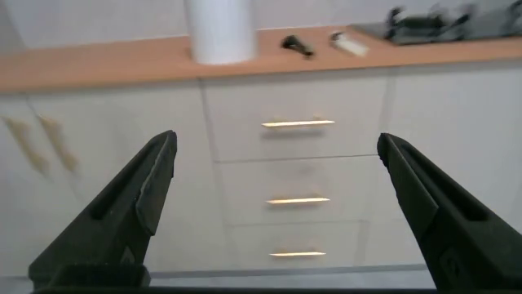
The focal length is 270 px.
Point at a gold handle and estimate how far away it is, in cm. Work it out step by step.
Position in the image: (51, 126)
Edge pixels: (47, 117), (73, 171)
Size in the image = √((73 - 47)² + (171 - 117)²) = 60 px
Real size ≈ 14.9 cm
Distance = focal length · real size / size in the image = 270 · 14.9 / 60 = 67.0 cm
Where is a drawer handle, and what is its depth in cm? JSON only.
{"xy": [308, 253], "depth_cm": 85.6}
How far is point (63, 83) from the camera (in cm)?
54.8
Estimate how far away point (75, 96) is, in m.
0.57
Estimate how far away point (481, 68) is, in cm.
55.5
